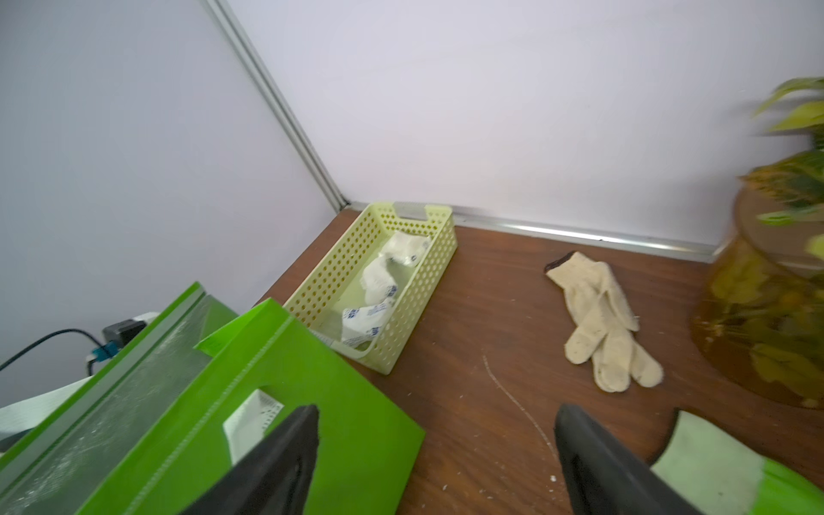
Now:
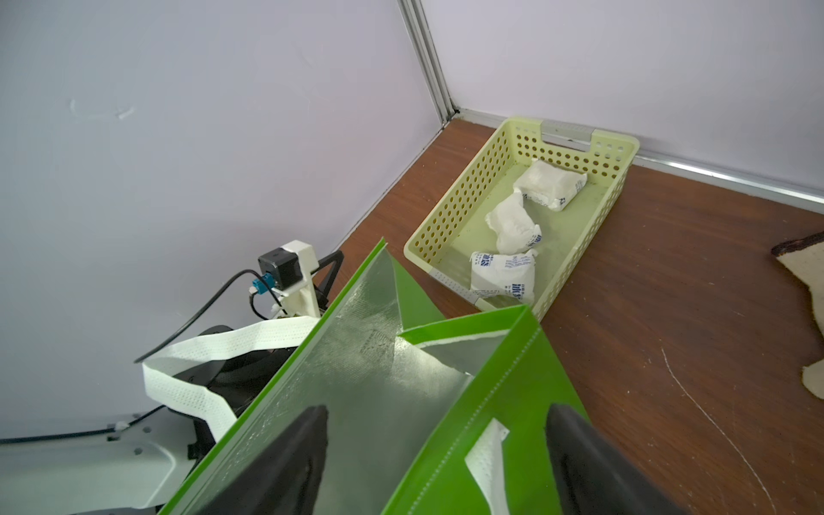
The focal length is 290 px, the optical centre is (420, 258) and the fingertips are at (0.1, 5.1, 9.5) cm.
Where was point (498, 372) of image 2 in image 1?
[252, 349]
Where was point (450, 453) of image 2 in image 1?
[209, 414]
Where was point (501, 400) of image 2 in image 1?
[263, 373]
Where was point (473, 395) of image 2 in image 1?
[226, 366]
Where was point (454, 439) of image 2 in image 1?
[212, 402]
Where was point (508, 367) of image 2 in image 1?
[262, 345]
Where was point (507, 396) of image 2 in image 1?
[272, 373]
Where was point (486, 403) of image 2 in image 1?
[245, 374]
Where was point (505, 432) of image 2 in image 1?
[277, 405]
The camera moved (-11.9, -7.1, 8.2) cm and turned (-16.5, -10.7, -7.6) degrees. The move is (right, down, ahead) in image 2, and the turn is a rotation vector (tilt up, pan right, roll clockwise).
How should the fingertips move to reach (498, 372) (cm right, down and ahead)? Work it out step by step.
Match in image 1: (252, 349)
Lens distortion: small
Corrected for the turn = (252, 349) rotated by (16.5, 10.7, 7.6) degrees = (318, 242)
Disparity in x = 318 - 498 = -180 px
Pixels from centre = 318 - 420 = -102 px
Depth = (focal length * move right - pixels from centre * move ahead) / disparity = (290 * (-11.9) - (-102) * 8.2) / (-180) = (-3451 - (-836.4)) / (-180) = -2614.6 / (-180) = 14.5 cm
Right of the camera ~ 3.9 cm
Down from the camera ~ 5.3 cm
Offset = (right, down, depth) - fingertips = (3.9, 5.3, 14.5) - (0.1, 5.1, 9.5) = (3.8, 0.2, 5.0) cm
Between the fingers? no
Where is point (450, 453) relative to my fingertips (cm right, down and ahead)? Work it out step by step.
Match in image 1: (209, 414)
Lens distortion: small
Corrected for the turn = (209, 414) rotated by (16.5, 10.7, 7.6) degrees = (286, 289)
Disparity in x = 286 - 450 = -164 px
Pixels from centre = 286 - 420 = -134 px
Depth = (focal length * move right - pixels from centre * move ahead) / disparity = (290 * (-11.9) - (-134) * 8.2) / (-164) = (-3451 - (-1098.8)) / (-164) = -2352.2 / (-164) = 14.3 cm
Right of the camera ~ 1.5 cm
Down from the camera ~ 9.0 cm
Offset = (right, down, depth) - fingertips = (1.5, 9.0, 14.3) - (0.1, 5.1, 9.5) = (1.4, 3.9, 4.8) cm
Between the fingers? no
